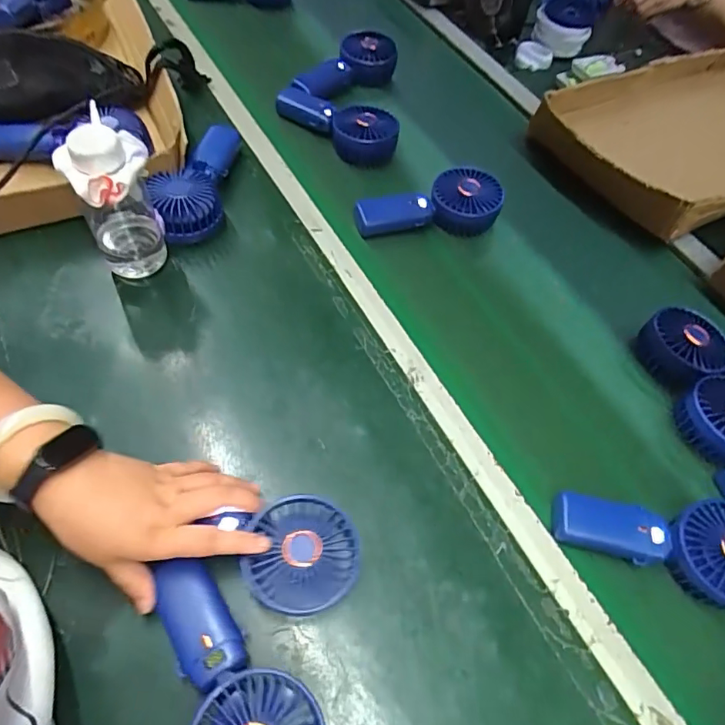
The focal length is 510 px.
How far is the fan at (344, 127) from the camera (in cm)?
72.2
